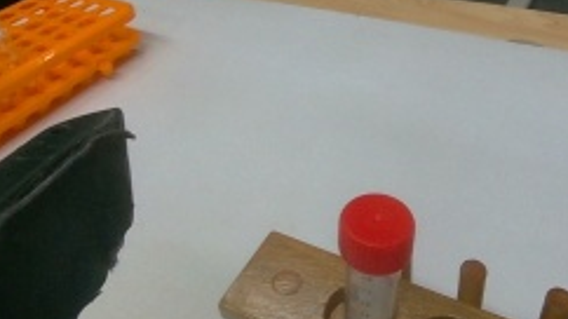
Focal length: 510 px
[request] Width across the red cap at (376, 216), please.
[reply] Around 0.020 m, I'd say.
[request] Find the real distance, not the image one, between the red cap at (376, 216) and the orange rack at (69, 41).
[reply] Around 0.361 m.
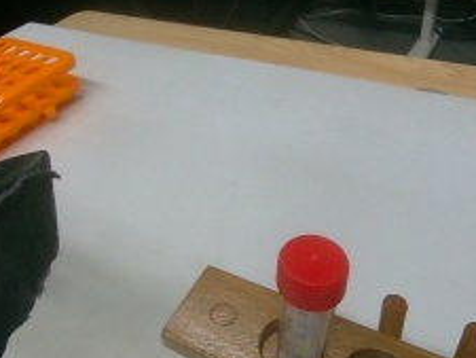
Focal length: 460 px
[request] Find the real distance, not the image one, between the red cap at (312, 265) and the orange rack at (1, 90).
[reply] Around 0.369 m.
